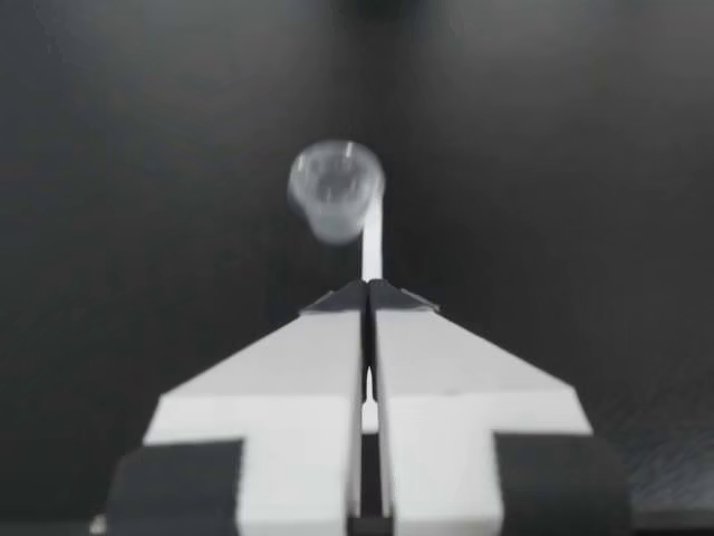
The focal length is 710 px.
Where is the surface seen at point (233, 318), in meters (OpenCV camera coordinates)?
(-0.067, 0.025, 0.330)

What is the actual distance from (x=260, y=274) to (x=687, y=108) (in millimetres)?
264

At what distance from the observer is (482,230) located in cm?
36.0

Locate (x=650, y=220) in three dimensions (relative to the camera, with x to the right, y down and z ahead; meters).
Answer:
(0.139, -0.022, 0.365)

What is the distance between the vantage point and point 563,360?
1.044ft

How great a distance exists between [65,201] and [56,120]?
6.5cm

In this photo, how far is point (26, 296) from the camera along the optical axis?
13.30 inches

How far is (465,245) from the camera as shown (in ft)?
1.165

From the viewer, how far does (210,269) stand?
1.133ft

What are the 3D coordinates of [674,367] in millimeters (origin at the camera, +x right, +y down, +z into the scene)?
(131, 46, 317)

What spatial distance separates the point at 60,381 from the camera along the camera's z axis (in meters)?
0.312

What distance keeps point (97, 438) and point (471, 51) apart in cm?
30.6

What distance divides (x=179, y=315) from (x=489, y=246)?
0.153m

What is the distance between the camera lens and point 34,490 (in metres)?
0.285

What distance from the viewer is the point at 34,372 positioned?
1.031ft

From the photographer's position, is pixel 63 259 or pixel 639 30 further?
pixel 639 30

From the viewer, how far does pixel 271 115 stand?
40.9 cm

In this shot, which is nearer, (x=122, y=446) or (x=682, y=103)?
(x=122, y=446)

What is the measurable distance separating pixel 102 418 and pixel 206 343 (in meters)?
0.054

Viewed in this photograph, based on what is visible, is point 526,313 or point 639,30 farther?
point 639,30

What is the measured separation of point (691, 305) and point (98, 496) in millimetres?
274
